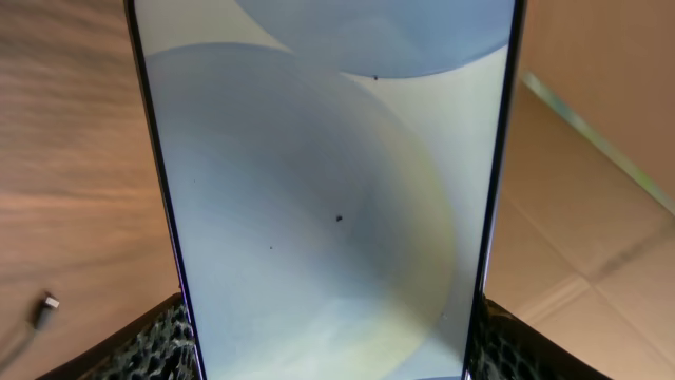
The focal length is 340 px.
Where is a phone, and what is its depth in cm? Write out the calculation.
Pixel: (327, 101)
Opposite edges: (161, 190), (497, 190)
Span in pixels = 497 − 161 = 336 px
True span ≈ 7.4 cm
Depth = focal length × true span ÷ span in pixels = 340 × 7.4 ÷ 336 = 7.5 cm
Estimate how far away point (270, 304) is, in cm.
8.5
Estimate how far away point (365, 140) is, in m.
0.073
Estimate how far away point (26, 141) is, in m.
0.142
